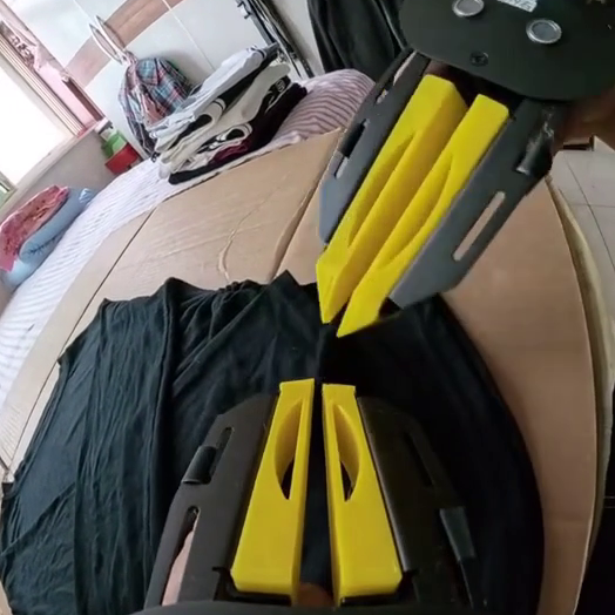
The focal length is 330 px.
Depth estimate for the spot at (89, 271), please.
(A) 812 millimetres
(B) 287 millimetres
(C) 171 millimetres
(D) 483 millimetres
A

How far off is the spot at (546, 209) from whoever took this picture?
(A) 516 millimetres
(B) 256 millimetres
B

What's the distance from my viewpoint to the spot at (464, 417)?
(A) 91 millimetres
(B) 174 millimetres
B

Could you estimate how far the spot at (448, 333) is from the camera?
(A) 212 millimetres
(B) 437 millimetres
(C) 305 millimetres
A

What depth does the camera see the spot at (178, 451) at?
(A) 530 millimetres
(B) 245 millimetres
B

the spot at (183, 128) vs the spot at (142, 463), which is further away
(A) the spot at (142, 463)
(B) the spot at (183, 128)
B

